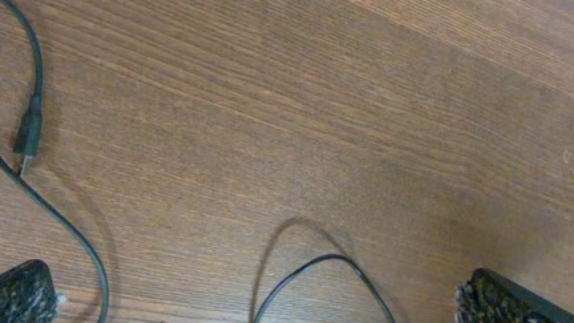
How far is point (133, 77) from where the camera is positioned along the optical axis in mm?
275

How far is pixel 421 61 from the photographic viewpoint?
0.339m

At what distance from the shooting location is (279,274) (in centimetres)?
31.7

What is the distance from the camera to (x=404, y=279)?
34.9 centimetres

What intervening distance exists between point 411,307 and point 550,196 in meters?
0.162

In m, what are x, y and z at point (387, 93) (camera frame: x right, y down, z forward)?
(0.076, -0.052, 0.332)

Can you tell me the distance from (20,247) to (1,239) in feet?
0.039

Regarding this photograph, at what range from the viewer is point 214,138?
0.295 metres

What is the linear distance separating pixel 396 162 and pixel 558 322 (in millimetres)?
269

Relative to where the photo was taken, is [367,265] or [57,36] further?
[367,265]

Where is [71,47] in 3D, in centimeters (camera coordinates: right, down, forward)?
(-13.7, -7.2, 26.2)

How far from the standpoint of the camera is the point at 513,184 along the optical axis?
0.375 metres

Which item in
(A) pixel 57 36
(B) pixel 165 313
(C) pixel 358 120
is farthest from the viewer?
(C) pixel 358 120

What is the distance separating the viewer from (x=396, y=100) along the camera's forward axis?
33.5 centimetres

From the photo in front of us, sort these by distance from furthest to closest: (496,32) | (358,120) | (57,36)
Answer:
(496,32) → (358,120) → (57,36)

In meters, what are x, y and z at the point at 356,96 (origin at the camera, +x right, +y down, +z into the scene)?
(0.052, -0.049, 0.325)

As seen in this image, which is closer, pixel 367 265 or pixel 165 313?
pixel 165 313

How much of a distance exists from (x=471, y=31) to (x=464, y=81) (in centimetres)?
4.2

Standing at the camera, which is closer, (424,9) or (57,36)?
(57,36)

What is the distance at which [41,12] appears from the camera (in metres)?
0.256

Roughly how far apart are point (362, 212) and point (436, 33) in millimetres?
153

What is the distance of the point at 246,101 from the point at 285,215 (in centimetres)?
8.6

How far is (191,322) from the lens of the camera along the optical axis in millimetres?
300
